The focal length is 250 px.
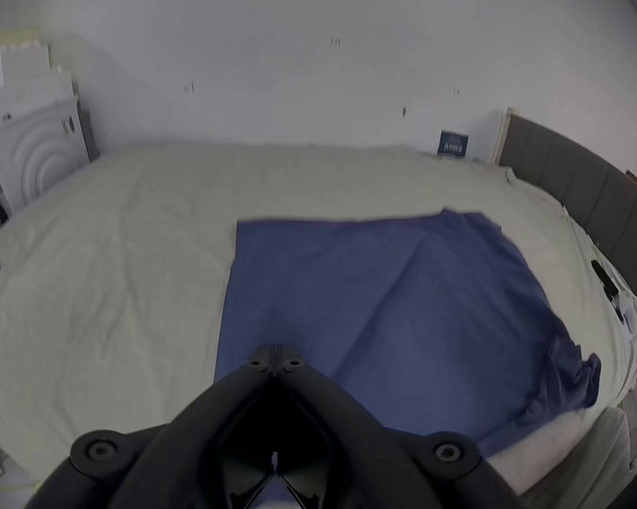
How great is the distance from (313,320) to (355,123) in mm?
1011

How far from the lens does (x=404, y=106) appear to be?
1.016m

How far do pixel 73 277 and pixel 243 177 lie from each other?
19.71 inches

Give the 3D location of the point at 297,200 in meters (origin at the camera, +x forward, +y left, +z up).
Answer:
(0.583, 0.047, 0.127)

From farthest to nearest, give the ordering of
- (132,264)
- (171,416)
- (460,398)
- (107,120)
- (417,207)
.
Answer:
(107,120)
(417,207)
(132,264)
(460,398)
(171,416)

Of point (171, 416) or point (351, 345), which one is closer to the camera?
point (171, 416)

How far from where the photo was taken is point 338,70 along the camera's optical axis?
901 millimetres

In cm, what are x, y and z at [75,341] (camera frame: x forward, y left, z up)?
(22.7, 32.9, -13.4)

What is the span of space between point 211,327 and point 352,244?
0.928ft

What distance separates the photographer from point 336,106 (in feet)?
3.289

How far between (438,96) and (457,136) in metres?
0.238

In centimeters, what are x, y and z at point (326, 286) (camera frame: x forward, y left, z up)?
(38.5, -1.3, -4.9)

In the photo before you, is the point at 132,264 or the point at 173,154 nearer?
the point at 132,264

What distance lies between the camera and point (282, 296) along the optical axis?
0.360 meters

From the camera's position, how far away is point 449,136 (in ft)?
3.657

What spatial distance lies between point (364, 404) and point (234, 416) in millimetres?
240

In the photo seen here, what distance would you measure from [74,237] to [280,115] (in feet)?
3.086

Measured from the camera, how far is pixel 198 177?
645 mm

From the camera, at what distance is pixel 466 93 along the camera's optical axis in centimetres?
97.4

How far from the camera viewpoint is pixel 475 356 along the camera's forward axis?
12.25 inches

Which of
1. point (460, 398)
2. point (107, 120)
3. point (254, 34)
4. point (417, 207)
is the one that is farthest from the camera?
point (107, 120)

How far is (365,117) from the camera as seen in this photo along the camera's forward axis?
1.042 m
